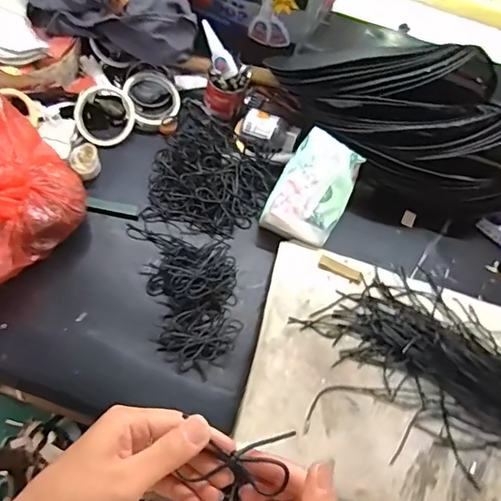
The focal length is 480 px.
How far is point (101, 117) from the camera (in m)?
0.736
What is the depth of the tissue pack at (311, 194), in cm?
66.3
